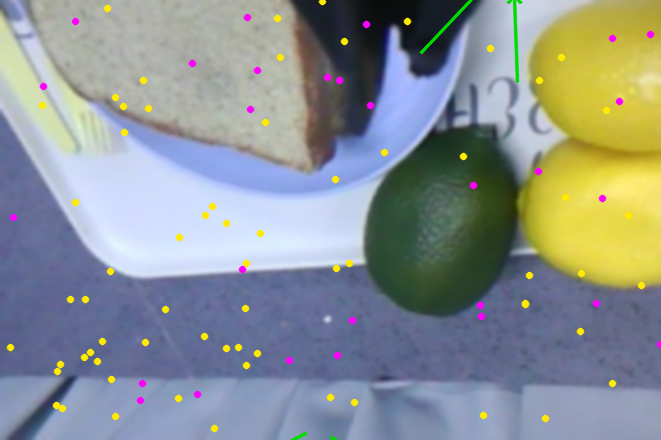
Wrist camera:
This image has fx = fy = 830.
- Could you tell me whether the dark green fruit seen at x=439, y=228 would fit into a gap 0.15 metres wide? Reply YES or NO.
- YES
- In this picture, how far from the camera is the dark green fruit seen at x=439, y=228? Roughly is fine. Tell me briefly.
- Estimated at 0.34 metres.
